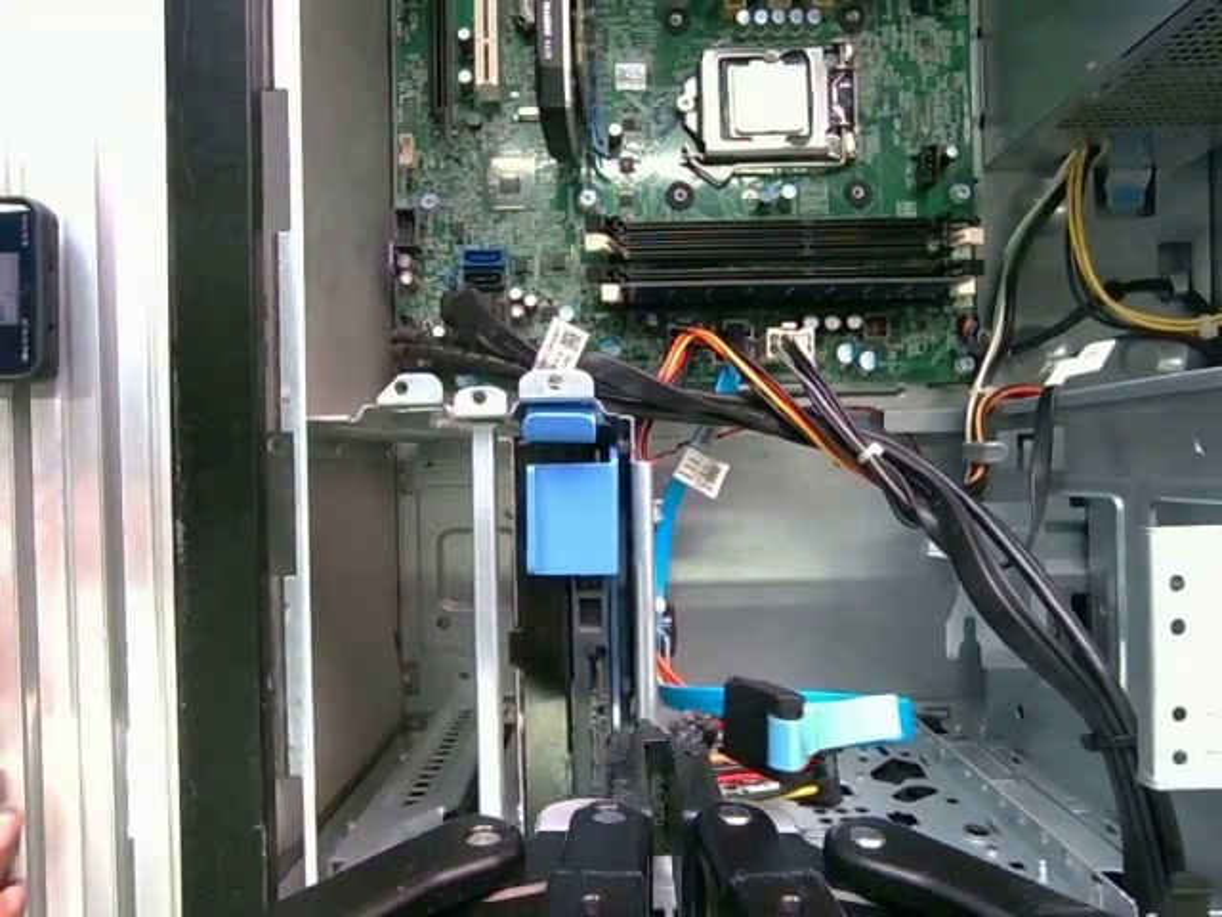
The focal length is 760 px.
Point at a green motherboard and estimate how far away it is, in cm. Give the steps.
Pixel: (485, 190)
Edge pixels: (398, 191), (974, 191)
Span in the image = 974 − 398 = 576 px
Actual span ≈ 24.2 cm
Distance = focal length × actual span / span in the image = 760 × 24.2 / 576 = 31.9 cm
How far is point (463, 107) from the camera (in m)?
0.316
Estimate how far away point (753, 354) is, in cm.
30.7
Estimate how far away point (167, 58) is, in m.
0.159
